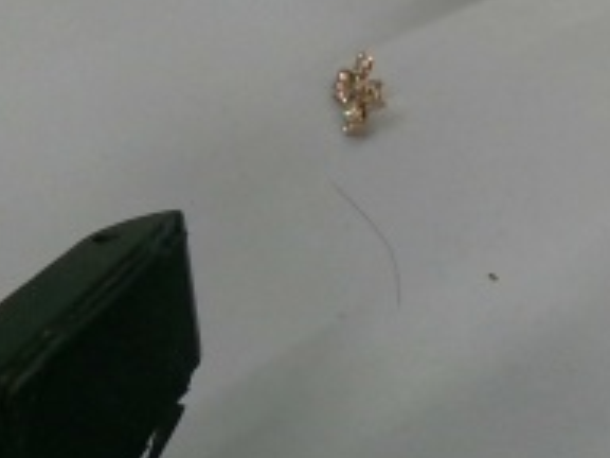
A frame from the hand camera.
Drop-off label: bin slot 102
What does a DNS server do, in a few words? Translates domain names to IP addresses
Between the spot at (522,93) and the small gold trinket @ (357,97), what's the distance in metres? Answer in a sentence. That's roughly 0.040 metres.
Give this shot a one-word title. Trinket
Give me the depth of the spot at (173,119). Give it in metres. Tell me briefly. Maybe 0.161 metres.
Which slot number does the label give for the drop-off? The label gives slot 102.
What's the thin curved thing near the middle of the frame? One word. Hair
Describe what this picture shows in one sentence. A dark gripper finger reaches in from the lower left over a pale surface with a small shiny gold piece, a thin hair-like strand and a tiny dark speck on it.
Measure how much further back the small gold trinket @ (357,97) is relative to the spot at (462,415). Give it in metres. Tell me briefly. 0.035 metres more distance.
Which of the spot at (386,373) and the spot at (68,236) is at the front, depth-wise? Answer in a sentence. It's the spot at (386,373).
